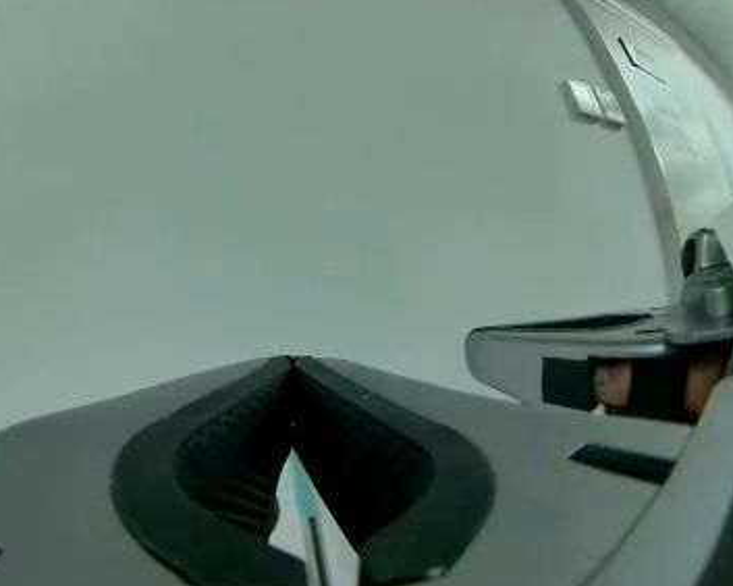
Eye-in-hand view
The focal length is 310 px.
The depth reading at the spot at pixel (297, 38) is 38 centimeters.
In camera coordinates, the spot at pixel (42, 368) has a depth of 25 centimeters.
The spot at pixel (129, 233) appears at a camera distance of 29 centimeters.
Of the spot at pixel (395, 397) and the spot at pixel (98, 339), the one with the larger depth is the spot at pixel (98, 339).
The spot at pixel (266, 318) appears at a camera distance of 34 centimeters.
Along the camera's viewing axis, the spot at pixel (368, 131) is 40 centimeters out.
